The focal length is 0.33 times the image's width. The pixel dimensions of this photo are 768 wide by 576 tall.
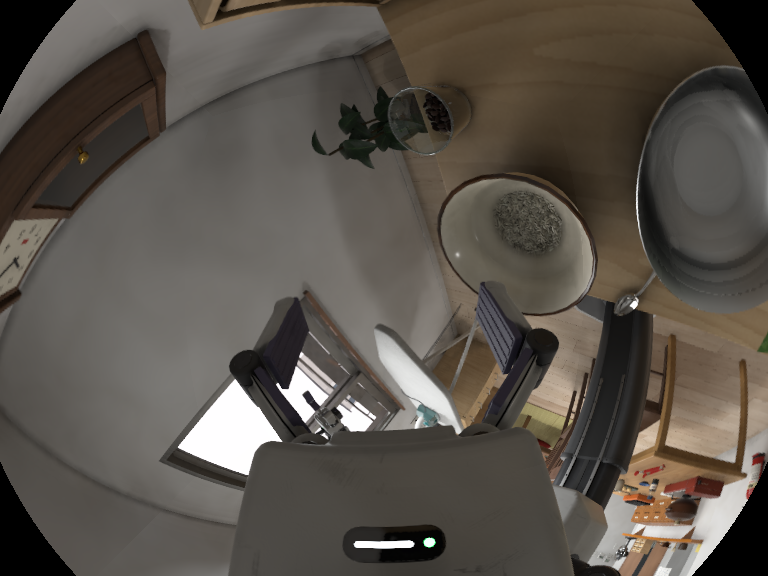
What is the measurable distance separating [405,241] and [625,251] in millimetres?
1344

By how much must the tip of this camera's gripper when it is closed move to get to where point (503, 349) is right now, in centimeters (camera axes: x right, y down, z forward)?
(5.0, 1.7, -3.4)

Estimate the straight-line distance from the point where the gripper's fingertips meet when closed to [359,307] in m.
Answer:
1.233

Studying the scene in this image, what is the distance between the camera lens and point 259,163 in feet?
2.617

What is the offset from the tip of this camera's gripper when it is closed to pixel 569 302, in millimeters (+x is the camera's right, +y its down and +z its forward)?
(183, 4, 72)

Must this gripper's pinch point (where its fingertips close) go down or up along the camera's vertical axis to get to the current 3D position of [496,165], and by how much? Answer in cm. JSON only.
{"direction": "up", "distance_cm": 14.6}

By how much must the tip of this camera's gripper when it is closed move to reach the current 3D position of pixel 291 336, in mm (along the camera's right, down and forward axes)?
(-48, 13, -19)

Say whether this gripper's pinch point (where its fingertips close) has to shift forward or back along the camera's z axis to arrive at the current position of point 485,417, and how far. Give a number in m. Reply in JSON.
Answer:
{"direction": "back", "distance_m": 0.061}

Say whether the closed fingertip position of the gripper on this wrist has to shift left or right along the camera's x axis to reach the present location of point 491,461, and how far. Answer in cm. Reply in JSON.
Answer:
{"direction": "right", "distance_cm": 2.0}

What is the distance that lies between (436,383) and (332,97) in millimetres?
1295

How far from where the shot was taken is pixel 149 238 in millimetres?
575

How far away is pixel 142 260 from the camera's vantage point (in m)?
0.570

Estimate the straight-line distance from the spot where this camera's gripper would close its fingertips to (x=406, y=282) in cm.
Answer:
147.4

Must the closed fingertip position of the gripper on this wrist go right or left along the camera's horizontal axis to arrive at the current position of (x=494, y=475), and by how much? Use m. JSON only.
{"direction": "right", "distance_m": 0.020}

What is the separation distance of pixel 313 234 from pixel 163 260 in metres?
0.629

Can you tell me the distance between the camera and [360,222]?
122.5 cm

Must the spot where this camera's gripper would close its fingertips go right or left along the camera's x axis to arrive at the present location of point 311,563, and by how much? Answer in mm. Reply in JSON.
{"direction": "left", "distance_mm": 17}

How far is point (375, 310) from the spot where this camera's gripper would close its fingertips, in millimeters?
1325

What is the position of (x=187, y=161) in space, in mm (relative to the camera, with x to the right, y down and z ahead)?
(-665, -428, 602)

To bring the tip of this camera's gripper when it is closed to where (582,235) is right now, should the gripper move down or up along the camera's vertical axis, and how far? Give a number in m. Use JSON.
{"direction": "up", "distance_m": 0.058}
